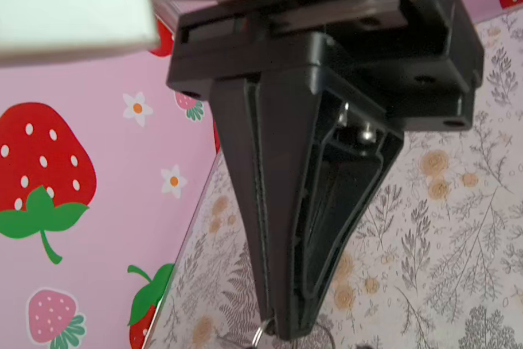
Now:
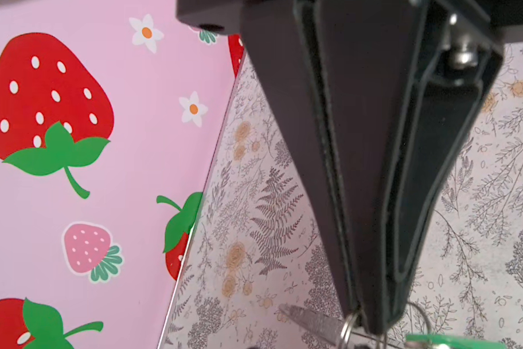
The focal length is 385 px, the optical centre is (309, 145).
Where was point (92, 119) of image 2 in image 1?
[75, 185]
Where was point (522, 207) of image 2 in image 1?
[472, 286]
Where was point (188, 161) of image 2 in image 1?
[163, 232]
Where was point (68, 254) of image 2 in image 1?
[30, 322]
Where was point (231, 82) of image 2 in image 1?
[212, 157]
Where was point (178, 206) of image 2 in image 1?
[149, 278]
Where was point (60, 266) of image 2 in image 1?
[20, 333]
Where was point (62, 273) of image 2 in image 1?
[21, 342]
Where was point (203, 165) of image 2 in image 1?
[177, 236]
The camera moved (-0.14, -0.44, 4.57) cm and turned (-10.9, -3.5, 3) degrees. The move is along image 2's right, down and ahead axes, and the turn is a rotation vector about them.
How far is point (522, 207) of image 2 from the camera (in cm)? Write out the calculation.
Match in image 1: (472, 286)
Lens distortion: small, but non-square pixels can throw off triangulation
Depth ≈ 37.4 cm
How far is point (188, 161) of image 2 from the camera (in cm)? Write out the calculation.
Match in image 1: (163, 232)
Lens distortion: small, but non-square pixels can throw off triangulation
Depth ≈ 71.9 cm
